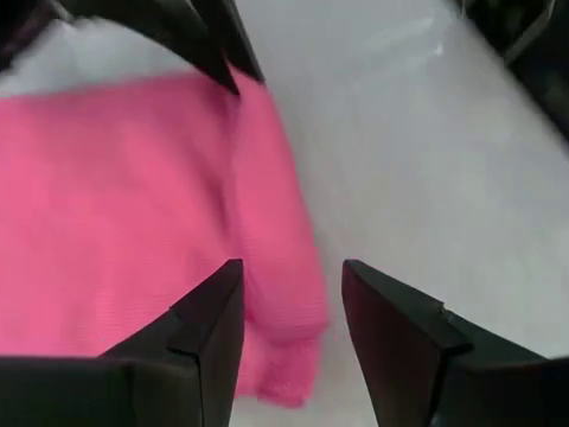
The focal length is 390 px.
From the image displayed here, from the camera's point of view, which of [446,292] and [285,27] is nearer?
[446,292]

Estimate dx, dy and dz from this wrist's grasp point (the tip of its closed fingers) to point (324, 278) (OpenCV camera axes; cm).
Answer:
(1.7, 1.4, 9.3)

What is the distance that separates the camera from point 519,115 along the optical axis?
0.234 m

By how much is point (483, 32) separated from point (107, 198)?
24.6 centimetres

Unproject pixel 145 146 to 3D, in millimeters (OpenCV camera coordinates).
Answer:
(-79, -38, 213)

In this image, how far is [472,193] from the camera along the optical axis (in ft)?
0.715

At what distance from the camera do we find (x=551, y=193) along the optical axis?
0.715 feet

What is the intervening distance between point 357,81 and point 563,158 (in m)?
0.124

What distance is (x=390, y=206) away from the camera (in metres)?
0.215

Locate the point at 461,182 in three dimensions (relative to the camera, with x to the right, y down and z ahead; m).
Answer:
(0.098, -0.017, 0.220)

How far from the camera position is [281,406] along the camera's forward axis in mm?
183

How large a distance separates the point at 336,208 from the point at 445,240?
6.0cm

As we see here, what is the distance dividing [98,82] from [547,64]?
0.257 m

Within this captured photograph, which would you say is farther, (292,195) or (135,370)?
(292,195)

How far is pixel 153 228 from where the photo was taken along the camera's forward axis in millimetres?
199

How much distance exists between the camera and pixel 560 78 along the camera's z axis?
8.46 inches

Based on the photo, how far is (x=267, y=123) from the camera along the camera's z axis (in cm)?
18.1

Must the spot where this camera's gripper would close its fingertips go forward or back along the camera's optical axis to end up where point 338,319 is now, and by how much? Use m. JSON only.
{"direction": "forward", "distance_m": 0.087}

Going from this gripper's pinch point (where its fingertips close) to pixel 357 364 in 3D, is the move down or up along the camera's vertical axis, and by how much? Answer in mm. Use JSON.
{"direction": "down", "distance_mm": 54}

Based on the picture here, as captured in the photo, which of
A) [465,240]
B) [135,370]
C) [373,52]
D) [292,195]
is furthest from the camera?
[373,52]

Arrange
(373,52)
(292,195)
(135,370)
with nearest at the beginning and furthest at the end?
(135,370), (292,195), (373,52)

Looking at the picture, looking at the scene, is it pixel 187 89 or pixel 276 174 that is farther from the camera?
pixel 187 89

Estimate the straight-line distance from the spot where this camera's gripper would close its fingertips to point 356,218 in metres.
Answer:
0.110

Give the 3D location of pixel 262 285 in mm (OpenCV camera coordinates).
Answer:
(-10, 30, 161)

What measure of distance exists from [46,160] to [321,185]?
0.505 feet

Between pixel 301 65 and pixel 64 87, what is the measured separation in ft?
0.482

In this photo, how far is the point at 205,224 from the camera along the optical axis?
0.203 m
